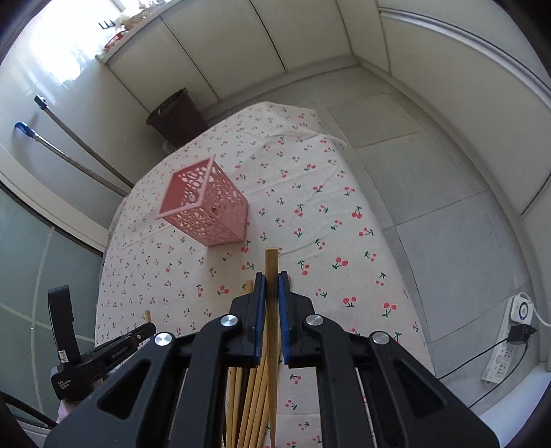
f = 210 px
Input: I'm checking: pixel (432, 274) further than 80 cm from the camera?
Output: No
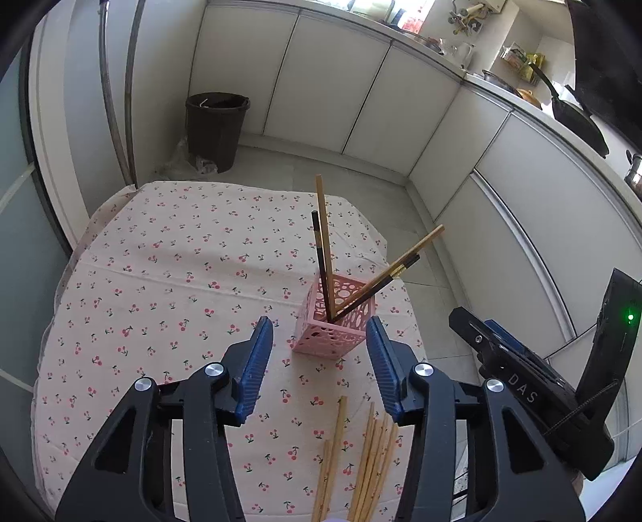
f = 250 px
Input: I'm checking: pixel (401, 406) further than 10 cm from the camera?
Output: No
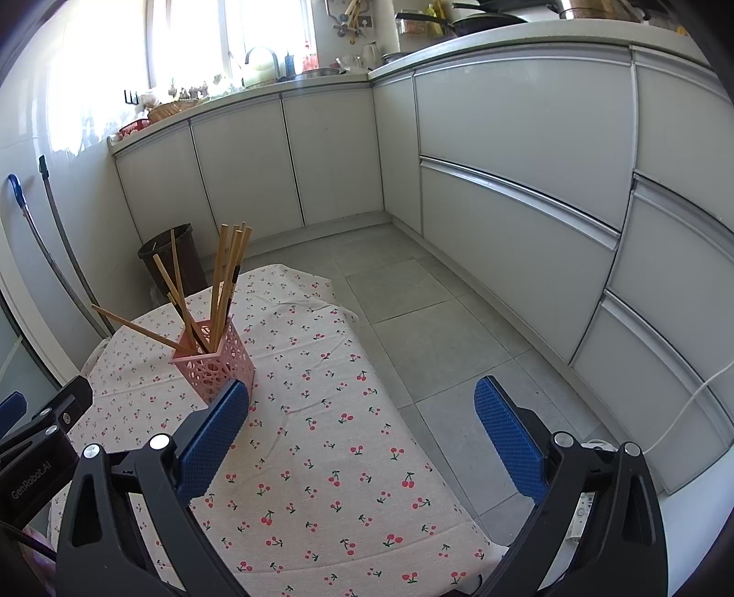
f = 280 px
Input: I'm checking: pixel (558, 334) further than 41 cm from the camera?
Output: Yes
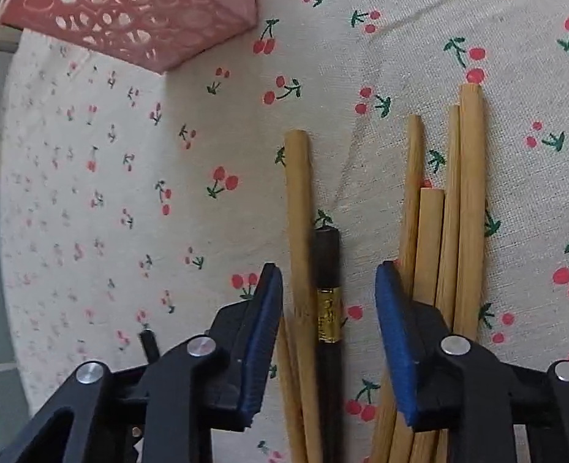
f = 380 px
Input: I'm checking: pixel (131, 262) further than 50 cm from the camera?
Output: No
